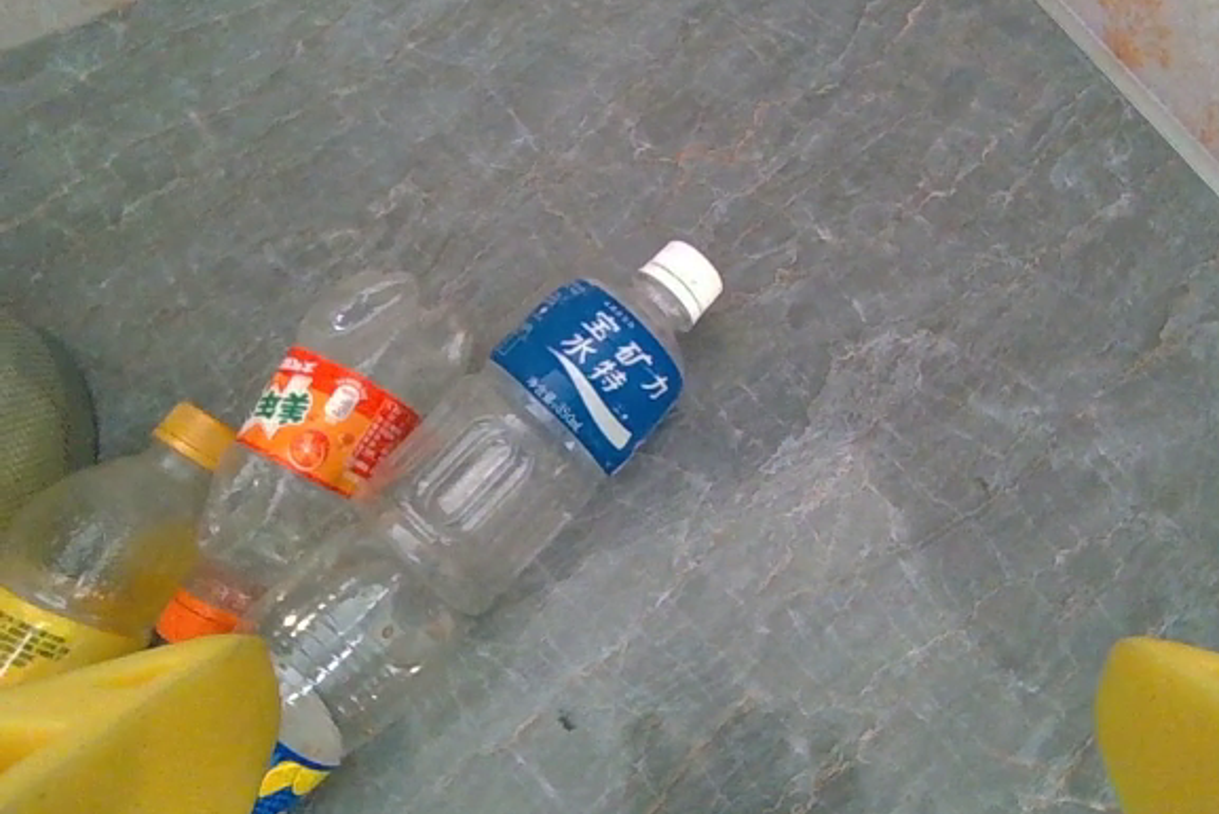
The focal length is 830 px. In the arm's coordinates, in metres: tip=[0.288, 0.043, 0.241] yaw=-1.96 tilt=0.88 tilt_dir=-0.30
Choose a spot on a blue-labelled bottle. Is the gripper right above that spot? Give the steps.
Blue-labelled bottle: pixel (571, 415)
Spot straight below the gripper: (755, 718)
Offset right in the picture ≈ -0.059 m
Offset up in the picture ≈ 0.099 m
Picture right, in the arm's axes = (cos(yaw), sin(yaw)) = (cos(-1.96), sin(-1.96)) = (-0.379, -0.925)
Picture up, in the arm's axes = (-sin(yaw), cos(yaw)) = (0.925, -0.379)
Move = offset right × picture right + offset up × picture up = -0.059 × (-0.379, -0.925) + 0.099 × (0.925, -0.379) = (0.114, 0.017) m
Target = tip + move = (0.288, 0.043) + (0.114, 0.017) = (0.402, 0.060) m
Distance to move = √(0.114² + 0.017²) = 0.115 m
Lined up (within 0.02 m)? 0.115 ≥ 0.02, so no
